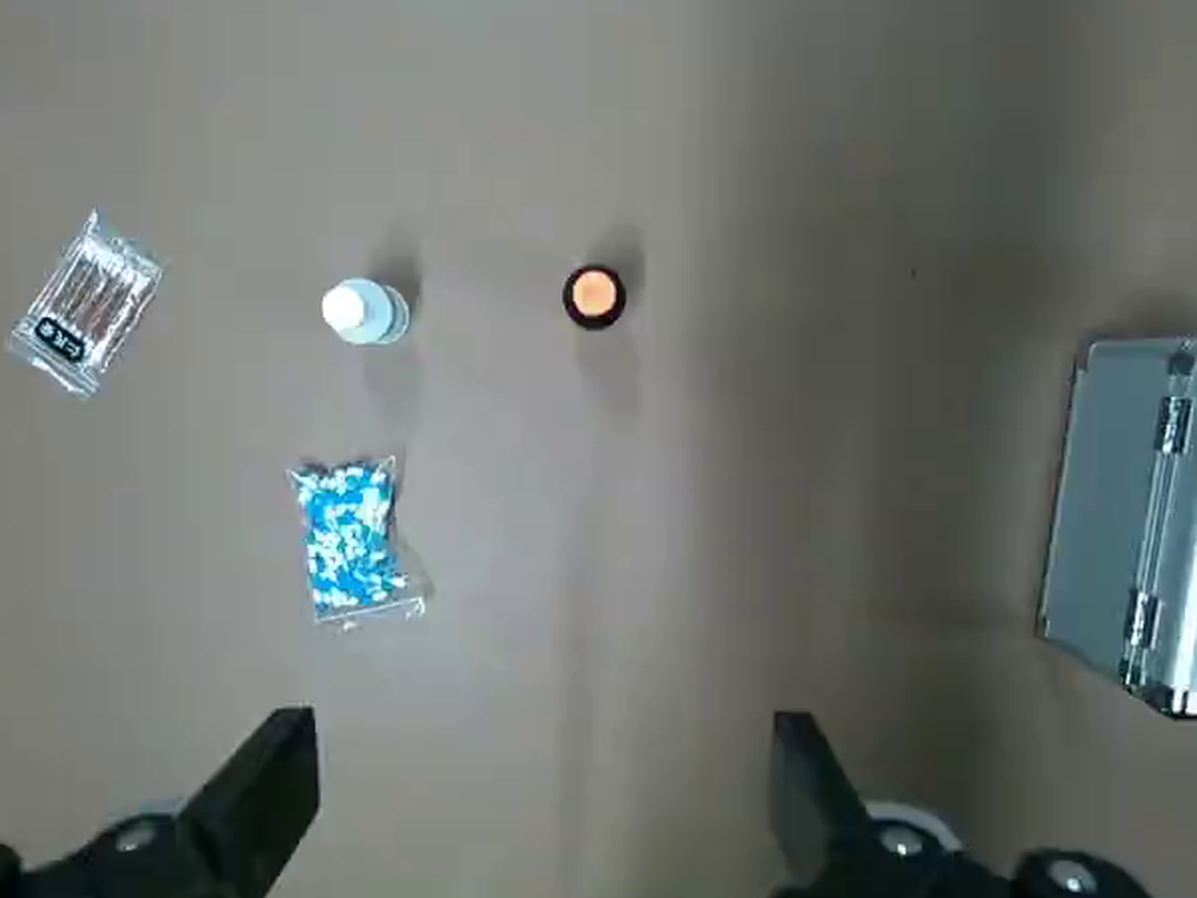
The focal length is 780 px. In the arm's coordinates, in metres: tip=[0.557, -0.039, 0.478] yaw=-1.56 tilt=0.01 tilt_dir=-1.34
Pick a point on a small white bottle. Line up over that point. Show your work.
Small white bottle: pixel (368, 312)
Where the gripper would land: (581, 461)
Error right in the image ~ -0.146 m
Error up in the image ~ 0.114 m
Image right, in the arm's axes = (cos(yaw), sin(yaw)) = (cos(-1.56), sin(-1.56)) = (0.011, -1.000)
Image up, in the arm's axes = (-sin(yaw), cos(yaw)) = (1.000, 0.011)
Move = error right * image right + error up * image up = -0.146 * (0.011, -1.000) + 0.114 * (1.000, 0.011) = (0.112, 0.147) m
New position = tip + move = (0.557, -0.039) + (0.112, 0.147) = (0.669, 0.108) m
Distance to move = sqrt(0.112**2 + 0.147**2) = 0.185 m
Lined up before moving (within 0.02 m)? 0.185 >= 0.02, so no
